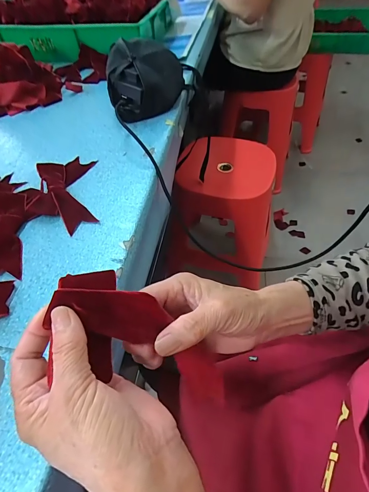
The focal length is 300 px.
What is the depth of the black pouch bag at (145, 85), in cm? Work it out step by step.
Edges: (137, 38), (137, 122)
Real size ≈ 16.0 cm
Apparent size = 122 - 38 = 84 px
Distance = focal length * real size / apparent size = 300 * 16.0 / 84 = 57.1 cm
